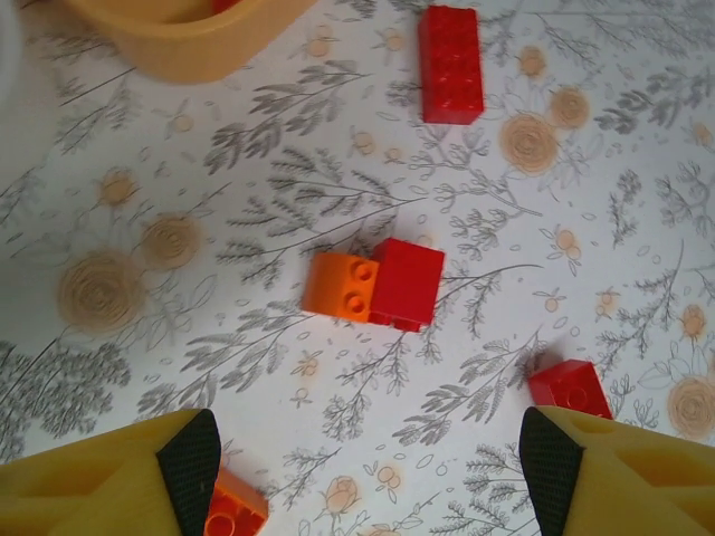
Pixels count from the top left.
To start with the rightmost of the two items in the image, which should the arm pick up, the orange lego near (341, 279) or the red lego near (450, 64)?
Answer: the red lego
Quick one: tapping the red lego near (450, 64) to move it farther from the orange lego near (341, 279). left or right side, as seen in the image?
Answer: left
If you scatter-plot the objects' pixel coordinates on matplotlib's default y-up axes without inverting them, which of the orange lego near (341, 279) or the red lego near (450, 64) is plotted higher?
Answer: the orange lego
